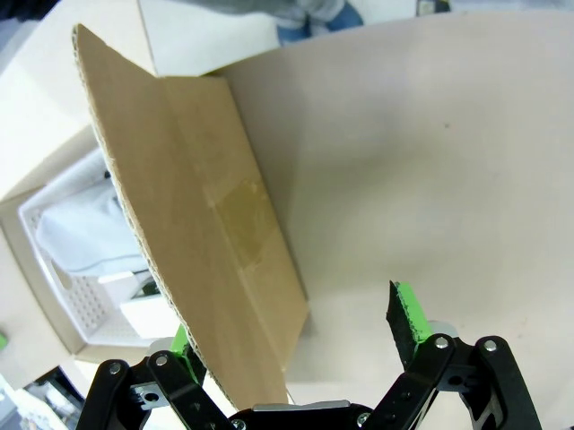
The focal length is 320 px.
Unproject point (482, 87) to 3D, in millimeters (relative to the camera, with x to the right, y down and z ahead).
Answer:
(162, -112, 223)

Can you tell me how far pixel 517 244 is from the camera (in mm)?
260

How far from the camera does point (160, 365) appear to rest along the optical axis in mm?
95

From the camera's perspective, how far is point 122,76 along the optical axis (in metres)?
0.128

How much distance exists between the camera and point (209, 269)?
6.58 inches

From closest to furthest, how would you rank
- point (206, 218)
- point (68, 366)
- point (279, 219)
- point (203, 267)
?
point (203, 267) < point (206, 218) < point (279, 219) < point (68, 366)

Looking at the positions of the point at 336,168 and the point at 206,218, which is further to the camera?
the point at 336,168

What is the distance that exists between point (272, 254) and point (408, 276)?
0.136 meters

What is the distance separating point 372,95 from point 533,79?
0.489 ft

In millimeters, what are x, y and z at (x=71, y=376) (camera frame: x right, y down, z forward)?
(-565, 404, 652)

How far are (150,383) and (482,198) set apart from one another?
0.284 m

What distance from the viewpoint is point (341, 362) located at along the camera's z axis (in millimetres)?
369

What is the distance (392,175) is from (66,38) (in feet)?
1.023

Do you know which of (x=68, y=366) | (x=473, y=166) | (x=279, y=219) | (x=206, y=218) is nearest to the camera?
(x=206, y=218)

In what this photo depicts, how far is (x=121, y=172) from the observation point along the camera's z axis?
4.47 inches

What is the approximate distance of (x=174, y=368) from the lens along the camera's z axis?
9.3 centimetres

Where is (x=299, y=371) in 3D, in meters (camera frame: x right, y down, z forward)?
(0.014, 0.193, 0.394)

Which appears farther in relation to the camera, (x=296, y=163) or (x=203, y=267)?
(x=296, y=163)

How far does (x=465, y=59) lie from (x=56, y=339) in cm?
59.1

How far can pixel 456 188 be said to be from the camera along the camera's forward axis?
0.857ft

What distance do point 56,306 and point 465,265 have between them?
0.523 meters

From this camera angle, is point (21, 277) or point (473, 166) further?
point (21, 277)

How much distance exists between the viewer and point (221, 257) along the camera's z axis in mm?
198
